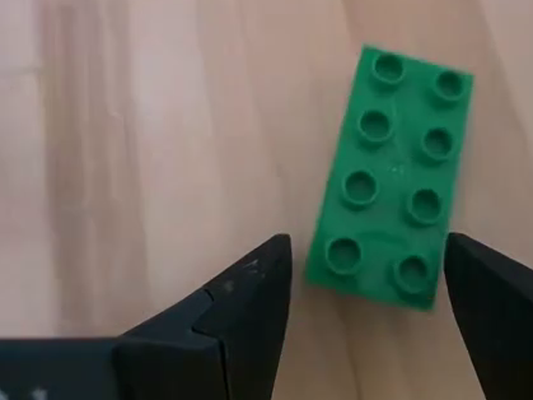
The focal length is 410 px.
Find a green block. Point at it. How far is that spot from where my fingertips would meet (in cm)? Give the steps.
Where the fingertips would meet: pixel (367, 258), depth ≈ 11.0 cm
Green block: pixel (378, 245), depth ≈ 9.4 cm
Ahead = object depth - fingertip depth = 9.4 - 11.0 = -1.6 cm
Right of the fingertips ≈ 0.1 cm
Down from the fingertips ≈ -0.6 cm
Total distance = √(ahead² + right² + down²) = √((-1.6)² + 0.1² + (-0.6)²) = 1.7 cm
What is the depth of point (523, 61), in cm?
12.9
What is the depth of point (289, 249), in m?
0.10
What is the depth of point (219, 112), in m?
0.12
